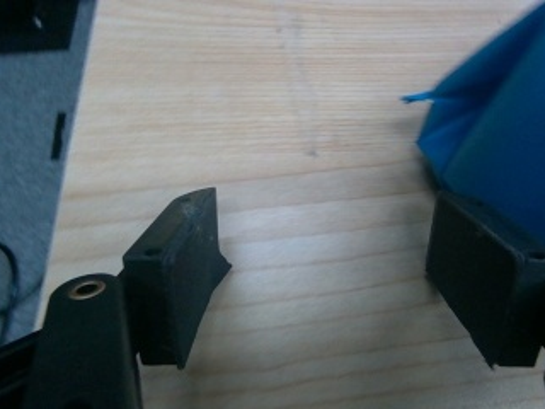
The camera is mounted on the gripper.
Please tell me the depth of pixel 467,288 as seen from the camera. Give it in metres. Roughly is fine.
0.08m
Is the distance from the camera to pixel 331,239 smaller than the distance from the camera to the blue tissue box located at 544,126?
nope
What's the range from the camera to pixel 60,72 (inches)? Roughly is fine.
40in
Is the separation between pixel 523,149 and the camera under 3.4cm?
nope
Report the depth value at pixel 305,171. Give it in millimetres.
122mm
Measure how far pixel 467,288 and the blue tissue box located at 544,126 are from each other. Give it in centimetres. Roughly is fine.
4cm
